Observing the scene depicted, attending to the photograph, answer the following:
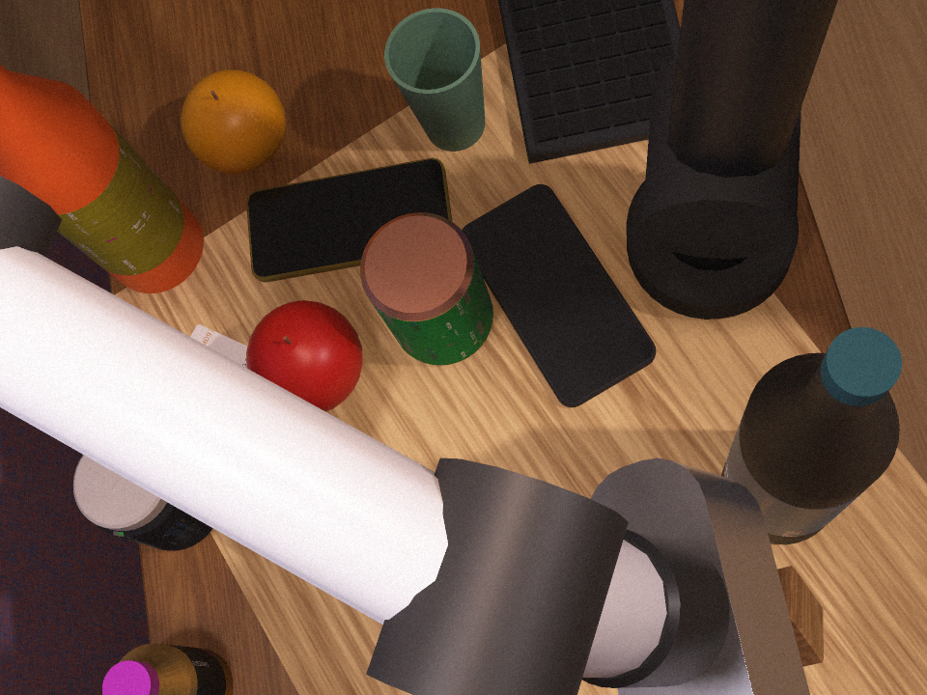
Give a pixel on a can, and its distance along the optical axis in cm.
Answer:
(428, 288), 71.4 cm

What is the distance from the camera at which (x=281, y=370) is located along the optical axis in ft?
2.476

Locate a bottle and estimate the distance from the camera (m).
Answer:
[818,432], 0.532 m

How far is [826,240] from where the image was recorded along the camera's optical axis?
57.59 inches

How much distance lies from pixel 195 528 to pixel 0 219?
0.430 metres

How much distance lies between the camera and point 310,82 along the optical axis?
899mm

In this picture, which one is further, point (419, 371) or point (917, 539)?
point (419, 371)

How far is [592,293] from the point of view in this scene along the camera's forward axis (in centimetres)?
80.5

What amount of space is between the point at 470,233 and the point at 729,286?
19.1cm

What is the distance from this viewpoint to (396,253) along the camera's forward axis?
72.4cm

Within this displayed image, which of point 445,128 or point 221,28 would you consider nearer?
point 445,128

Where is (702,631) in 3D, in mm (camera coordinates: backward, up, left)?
(-427, -107, -90)

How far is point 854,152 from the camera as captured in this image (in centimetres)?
149.2

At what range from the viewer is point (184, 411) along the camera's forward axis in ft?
1.179

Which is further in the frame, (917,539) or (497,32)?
(497,32)

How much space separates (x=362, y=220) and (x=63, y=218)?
0.217 m

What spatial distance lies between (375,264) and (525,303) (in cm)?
13.4

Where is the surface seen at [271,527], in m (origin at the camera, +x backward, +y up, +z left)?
(-0.357, -0.057, 0.060)

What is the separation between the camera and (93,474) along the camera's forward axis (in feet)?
2.361
